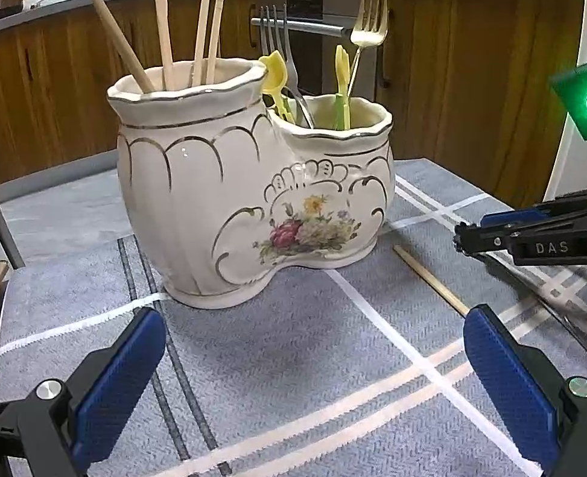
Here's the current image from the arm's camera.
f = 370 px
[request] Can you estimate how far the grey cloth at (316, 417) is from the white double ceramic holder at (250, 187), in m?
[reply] approx 0.116 m
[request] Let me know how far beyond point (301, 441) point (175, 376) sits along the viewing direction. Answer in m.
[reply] Something like 0.028 m.
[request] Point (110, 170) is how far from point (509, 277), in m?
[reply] It's about 1.652 m.
